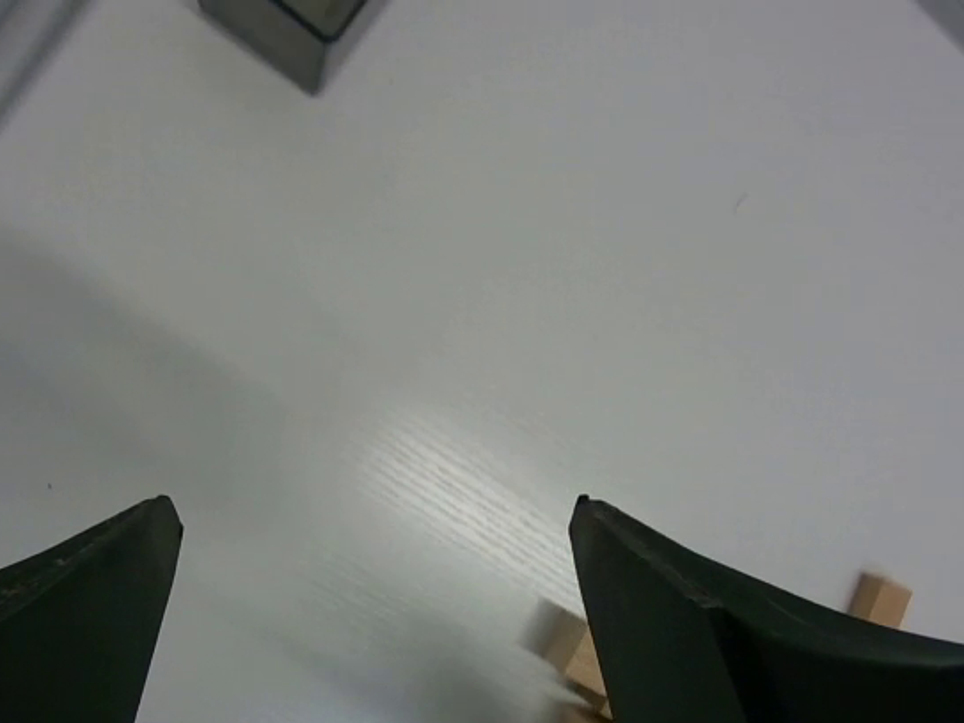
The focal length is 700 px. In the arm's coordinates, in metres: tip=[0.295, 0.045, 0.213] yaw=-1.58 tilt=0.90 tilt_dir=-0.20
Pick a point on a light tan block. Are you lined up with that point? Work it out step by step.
Light tan block: pixel (879, 603)
Spot straight below the gripper: (291, 468)
Gap right in the picture ≈ 0.359 m
Gap up in the picture ≈ -0.091 m
Picture right, in the arm's axes = (cos(yaw), sin(yaw)) = (cos(-1.58), sin(-1.58)) = (-0.009, -1.000)
Picture up, in the arm's axes = (-sin(yaw), cos(yaw)) = (1.000, -0.009)
Move = gap right × picture right + gap up × picture up = 0.359 × (-0.009, -1.000) + (-0.091) × (1.000, -0.009) = (-0.094, -0.358) m
New position = tip + move = (0.295, 0.045) + (-0.094, -0.358) = (0.201, -0.313) m
Length of the move = √((-0.094)² + (-0.358)²) = 0.370 m
Lined up (within 0.02 m)? 0.370 ≥ 0.02, so no
